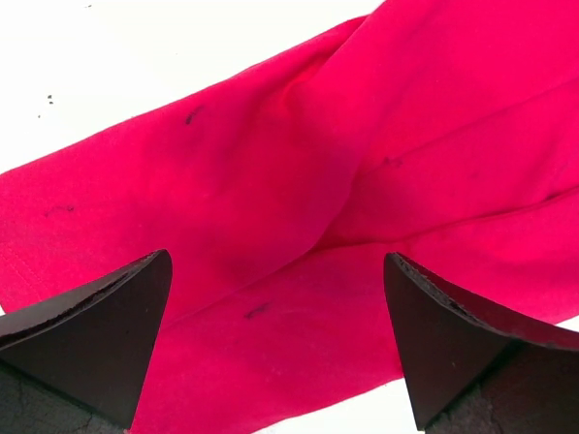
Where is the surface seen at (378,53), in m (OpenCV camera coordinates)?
(0.045, -0.083, 0.191)

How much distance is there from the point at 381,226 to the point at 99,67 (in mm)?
175

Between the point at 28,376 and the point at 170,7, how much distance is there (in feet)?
0.598

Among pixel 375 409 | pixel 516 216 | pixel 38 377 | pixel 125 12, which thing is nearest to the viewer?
pixel 38 377

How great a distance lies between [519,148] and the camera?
21.7 cm

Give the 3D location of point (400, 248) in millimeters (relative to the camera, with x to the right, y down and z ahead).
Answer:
(65, 19, 225)

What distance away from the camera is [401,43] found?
194mm

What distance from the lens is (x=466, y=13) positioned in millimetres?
197

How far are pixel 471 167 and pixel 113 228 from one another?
20.5 cm

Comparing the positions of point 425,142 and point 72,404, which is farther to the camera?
point 425,142

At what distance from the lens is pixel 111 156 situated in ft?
0.651

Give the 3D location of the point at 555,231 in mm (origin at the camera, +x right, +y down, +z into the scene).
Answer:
(161, 9, 228)

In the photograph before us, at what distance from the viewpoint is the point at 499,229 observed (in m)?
0.225

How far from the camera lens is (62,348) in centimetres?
8.0

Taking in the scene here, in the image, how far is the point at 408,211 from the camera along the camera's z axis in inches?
8.70

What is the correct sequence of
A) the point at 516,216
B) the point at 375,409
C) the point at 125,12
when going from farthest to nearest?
the point at 375,409 > the point at 516,216 > the point at 125,12

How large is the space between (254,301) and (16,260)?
13.5cm

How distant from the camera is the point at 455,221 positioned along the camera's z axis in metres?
0.224

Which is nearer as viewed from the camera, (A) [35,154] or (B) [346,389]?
(A) [35,154]

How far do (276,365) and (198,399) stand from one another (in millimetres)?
54

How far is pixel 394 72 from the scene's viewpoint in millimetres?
198

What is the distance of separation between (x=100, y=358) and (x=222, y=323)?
0.134m

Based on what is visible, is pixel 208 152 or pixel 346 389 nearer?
pixel 208 152
